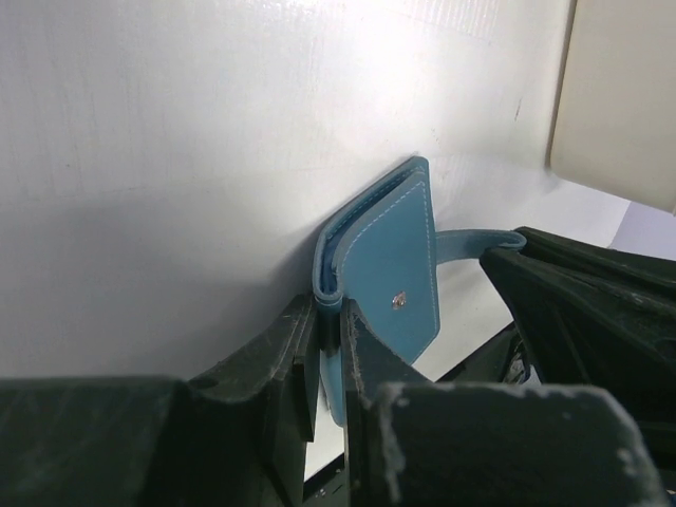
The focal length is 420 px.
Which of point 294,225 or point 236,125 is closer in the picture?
point 236,125

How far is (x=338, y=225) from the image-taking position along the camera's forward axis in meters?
0.146

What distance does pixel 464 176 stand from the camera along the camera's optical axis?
20.6 centimetres

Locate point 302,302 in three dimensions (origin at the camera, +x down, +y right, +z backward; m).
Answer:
(0.015, -0.012, -0.130)

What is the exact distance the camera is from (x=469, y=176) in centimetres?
20.9

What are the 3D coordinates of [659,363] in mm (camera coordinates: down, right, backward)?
(36, 106, -135)

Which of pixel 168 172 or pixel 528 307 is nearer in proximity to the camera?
pixel 168 172

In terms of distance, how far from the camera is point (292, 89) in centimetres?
11.3

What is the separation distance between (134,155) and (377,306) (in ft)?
0.362

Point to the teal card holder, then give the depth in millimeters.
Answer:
[390,265], 168 millimeters

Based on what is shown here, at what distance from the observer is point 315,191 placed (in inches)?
5.33

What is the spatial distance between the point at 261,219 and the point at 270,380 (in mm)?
61

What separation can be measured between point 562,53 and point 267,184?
20.3 cm

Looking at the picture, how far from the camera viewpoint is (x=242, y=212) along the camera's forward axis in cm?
11.8

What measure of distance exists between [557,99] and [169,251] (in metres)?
0.246

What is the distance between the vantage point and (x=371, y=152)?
0.147 m

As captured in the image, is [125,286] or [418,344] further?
[418,344]

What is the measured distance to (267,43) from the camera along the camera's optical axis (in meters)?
0.102
